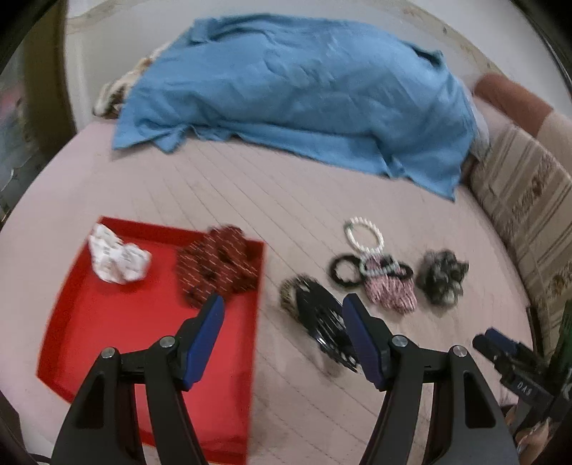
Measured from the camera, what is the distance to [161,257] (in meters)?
0.241

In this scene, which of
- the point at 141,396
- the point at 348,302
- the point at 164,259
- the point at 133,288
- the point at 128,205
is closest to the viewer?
the point at 348,302

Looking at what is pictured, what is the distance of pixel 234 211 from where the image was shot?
12.46 inches

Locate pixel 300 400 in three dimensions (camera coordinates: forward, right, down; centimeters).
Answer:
(17.1, 1.6, 15.6)

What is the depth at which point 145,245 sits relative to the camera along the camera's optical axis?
245mm

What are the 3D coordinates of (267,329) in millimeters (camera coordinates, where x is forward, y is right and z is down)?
(218, -18, 95)

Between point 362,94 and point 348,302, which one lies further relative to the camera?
point 362,94

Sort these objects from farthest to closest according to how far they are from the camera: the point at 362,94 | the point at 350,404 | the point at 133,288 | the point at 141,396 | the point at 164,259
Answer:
1. the point at 362,94
2. the point at 164,259
3. the point at 133,288
4. the point at 350,404
5. the point at 141,396

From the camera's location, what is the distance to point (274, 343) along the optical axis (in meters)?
0.209

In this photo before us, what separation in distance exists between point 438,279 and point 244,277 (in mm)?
263

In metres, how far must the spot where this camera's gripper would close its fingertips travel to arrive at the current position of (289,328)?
0.111

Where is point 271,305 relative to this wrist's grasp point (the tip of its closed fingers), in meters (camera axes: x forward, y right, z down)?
(0.106, -0.014, 0.038)

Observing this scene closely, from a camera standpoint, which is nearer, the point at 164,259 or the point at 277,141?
the point at 164,259

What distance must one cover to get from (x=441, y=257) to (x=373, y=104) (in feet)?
1.182

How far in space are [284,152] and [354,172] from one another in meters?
0.160

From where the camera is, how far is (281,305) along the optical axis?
23.9cm

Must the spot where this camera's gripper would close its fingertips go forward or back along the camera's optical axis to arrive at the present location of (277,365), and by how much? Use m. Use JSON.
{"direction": "forward", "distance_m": 0.063}

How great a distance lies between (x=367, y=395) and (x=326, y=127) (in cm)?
50.5

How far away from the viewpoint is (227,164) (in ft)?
1.286

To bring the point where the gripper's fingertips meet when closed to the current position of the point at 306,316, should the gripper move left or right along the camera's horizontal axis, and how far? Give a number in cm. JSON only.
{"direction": "right", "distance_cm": 2.2}

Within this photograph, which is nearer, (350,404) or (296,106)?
(350,404)

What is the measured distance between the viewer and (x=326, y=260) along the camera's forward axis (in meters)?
0.289

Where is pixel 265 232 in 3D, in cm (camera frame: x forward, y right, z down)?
(30.2, -2.6, -1.0)

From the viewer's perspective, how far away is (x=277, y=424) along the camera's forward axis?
0.496ft

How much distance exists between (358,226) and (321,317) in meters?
0.190

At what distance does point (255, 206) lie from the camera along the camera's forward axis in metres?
0.330

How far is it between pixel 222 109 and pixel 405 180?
47.0cm
